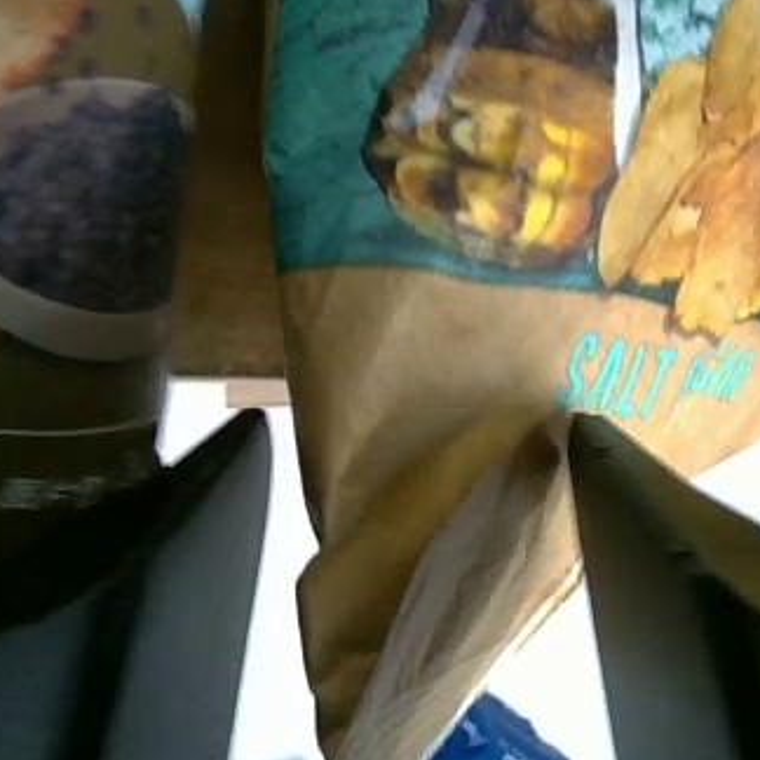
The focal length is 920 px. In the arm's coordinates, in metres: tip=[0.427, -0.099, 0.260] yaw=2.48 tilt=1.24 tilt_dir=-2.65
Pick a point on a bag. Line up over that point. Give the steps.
Bag: pixel (561, 26)
Spot straight below the gripper: (425, 441)
Gap right in the picture ≈ -0.021 m, ignoring height (the point only appears right of the landing spot because of the viewpoint)
Gap up in the picture ≈ 0.052 m
Picture right, in the arm's axes = (cos(yaw), sin(yaw)) = (cos(2.48), sin(2.48)) = (-0.789, 0.614)
Picture up, in the arm's axes = (-sin(yaw), cos(yaw)) = (-0.614, -0.789)
Move = gap right · picture right + gap up · picture up = -0.021 · (-0.789, 0.614) + 0.052 · (-0.614, -0.789) = (-0.015, -0.054) m
Target = tip + move = (0.427, -0.099) + (-0.015, -0.054) = (0.412, -0.153) m
Length of the move = √((-0.015)² + (-0.054)²) = 0.056 m
Lined up to begin with (within 0.02 m)? 0.056 ≥ 0.02, so no
